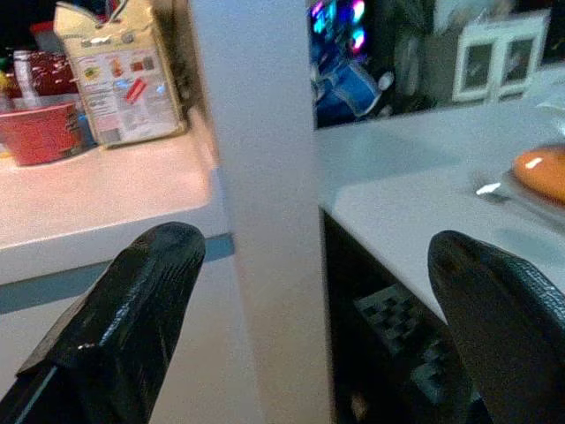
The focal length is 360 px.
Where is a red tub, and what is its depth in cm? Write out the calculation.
Location: (41, 132)
Edge pixels: (36, 108), (44, 162)
Size in the image = √((44 − 36)² + (162 − 108)²) = 55 px
True size ≈ 7.9 cm
Distance = focal length × true size / size in the image = 360 × 7.9 / 55 = 51.7 cm
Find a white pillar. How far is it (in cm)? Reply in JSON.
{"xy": [257, 177], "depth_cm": 32.8}
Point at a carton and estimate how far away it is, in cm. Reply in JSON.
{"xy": [114, 79], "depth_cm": 53.8}
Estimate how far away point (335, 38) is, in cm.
103.7
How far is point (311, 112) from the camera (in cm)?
31.5
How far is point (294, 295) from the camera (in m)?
0.40
